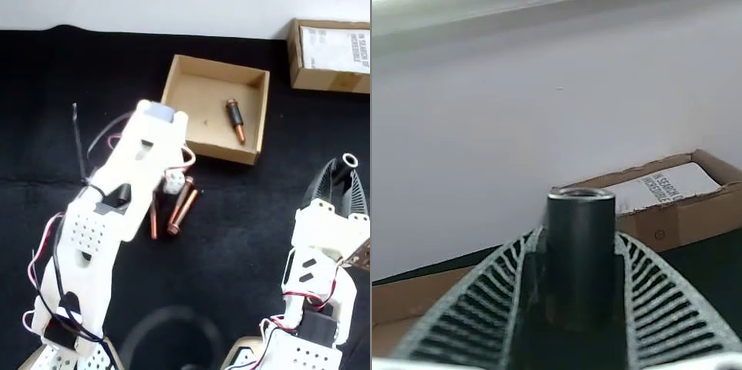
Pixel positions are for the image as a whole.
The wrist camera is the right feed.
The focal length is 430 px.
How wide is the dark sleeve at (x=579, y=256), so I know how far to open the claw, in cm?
2.0 centimetres
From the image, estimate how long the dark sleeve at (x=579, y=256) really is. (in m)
0.041 metres
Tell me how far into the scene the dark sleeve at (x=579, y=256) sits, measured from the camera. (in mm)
123 millimetres
